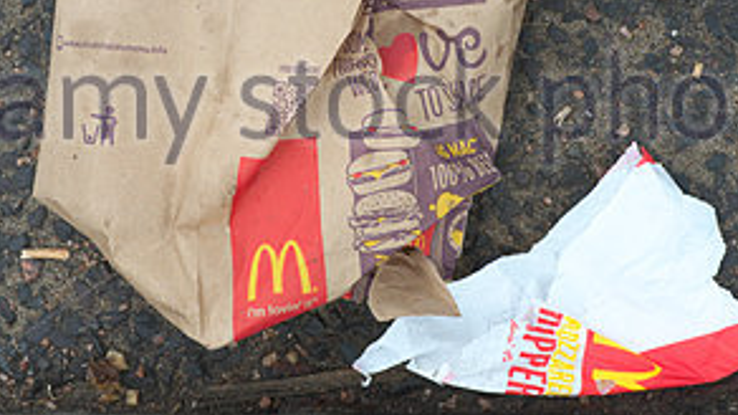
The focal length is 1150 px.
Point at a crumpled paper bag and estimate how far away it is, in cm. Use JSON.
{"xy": [291, 41], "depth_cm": 52.6}
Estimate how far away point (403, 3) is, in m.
0.560
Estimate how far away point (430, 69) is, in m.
0.560
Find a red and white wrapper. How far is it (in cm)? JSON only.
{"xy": [587, 302], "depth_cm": 59.0}
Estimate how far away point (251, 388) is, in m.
0.610
